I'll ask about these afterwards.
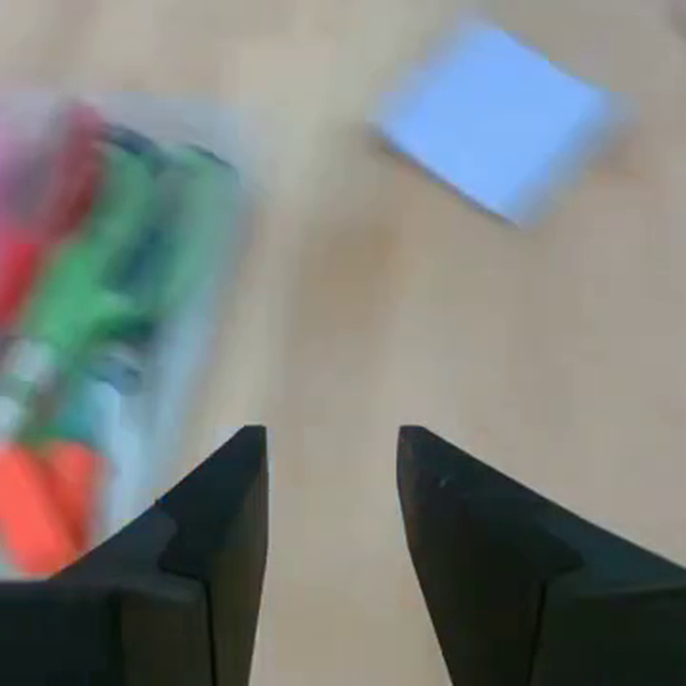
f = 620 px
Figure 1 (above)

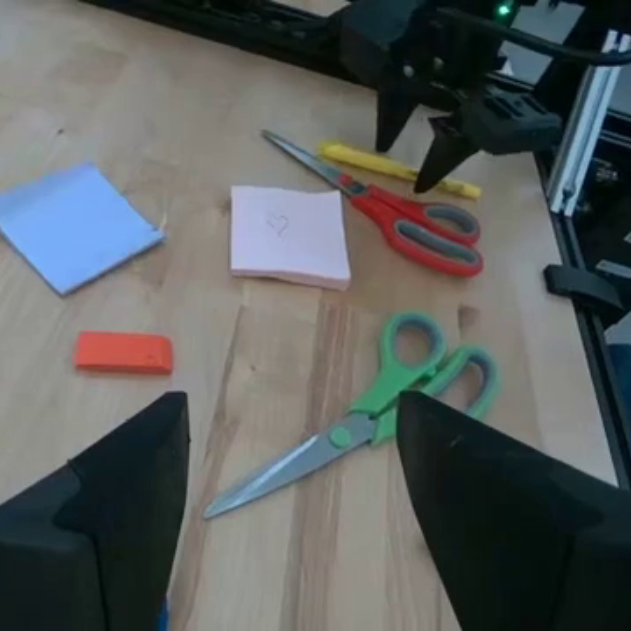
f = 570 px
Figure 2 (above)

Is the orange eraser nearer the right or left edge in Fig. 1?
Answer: left
